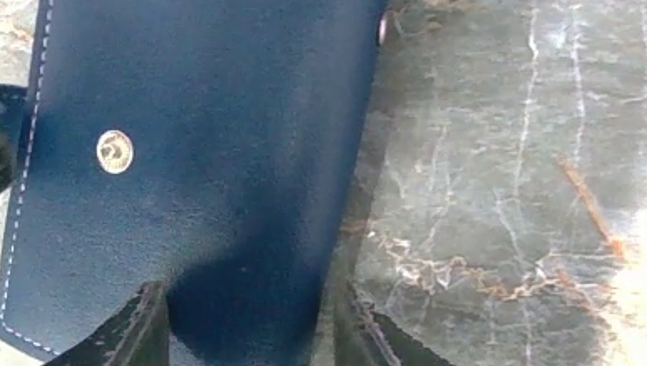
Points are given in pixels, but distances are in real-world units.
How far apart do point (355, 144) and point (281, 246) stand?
0.080 feet

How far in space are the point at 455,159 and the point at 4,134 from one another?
0.095 m

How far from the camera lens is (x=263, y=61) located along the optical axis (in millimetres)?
138

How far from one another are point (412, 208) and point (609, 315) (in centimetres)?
4.2

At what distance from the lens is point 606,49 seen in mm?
138

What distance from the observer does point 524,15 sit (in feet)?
0.467

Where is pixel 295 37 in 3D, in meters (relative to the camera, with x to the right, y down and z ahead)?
(-0.006, -0.027, 0.136)

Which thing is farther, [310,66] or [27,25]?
[27,25]

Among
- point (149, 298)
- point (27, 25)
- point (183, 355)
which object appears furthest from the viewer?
point (27, 25)

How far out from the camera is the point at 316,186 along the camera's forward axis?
13.9 cm

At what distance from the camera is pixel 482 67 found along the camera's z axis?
5.70 inches

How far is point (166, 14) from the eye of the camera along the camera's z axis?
0.144m

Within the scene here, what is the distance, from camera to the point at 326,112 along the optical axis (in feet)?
0.451

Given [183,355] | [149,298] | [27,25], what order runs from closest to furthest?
[149,298]
[183,355]
[27,25]

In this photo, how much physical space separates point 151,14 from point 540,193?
0.084 metres

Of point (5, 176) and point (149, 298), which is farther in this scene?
point (5, 176)

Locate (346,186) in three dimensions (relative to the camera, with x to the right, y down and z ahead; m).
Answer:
(0.004, 0.001, 0.143)

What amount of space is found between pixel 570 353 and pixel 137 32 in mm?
106

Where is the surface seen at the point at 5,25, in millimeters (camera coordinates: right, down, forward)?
(-81, -40, 180)

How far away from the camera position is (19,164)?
157 millimetres

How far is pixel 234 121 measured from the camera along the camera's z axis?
0.141m

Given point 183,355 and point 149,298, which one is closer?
point 149,298

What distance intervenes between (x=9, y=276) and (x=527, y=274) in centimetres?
11.3
